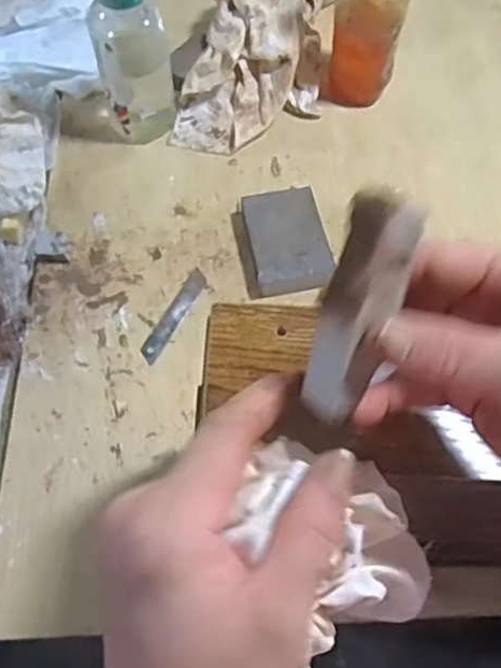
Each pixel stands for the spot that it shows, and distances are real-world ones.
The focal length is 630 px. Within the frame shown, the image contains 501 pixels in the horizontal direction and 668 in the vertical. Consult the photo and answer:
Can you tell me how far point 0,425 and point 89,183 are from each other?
0.250m

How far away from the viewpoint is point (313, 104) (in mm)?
659

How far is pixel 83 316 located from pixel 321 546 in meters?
0.405

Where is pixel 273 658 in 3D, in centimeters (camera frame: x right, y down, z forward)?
(0.7, 9.6, 18.9)

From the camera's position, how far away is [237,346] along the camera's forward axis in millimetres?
310

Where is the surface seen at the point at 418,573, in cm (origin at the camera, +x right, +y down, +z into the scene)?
(6.9, 9.8, 25.6)

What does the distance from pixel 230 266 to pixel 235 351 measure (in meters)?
0.287

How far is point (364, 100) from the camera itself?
66.2 centimetres

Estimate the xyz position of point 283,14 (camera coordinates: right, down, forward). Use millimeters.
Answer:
(34, -330, 639)

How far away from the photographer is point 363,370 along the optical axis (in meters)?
0.210

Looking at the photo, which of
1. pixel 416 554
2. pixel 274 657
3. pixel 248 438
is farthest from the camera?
pixel 416 554

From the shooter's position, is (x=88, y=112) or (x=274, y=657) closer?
(x=274, y=657)

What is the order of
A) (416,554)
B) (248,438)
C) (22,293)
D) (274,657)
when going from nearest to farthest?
(274,657) < (248,438) < (416,554) < (22,293)

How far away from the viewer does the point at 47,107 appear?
66.6 centimetres

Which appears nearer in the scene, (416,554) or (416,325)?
(416,325)

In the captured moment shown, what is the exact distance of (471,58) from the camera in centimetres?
69.0

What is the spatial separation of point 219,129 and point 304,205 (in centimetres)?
14.3

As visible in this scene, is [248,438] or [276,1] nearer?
[248,438]

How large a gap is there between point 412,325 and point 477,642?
1.165 m

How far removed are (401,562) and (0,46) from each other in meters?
0.665

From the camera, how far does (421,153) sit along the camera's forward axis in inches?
25.58

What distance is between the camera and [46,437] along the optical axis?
510 mm

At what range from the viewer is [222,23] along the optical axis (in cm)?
64.6
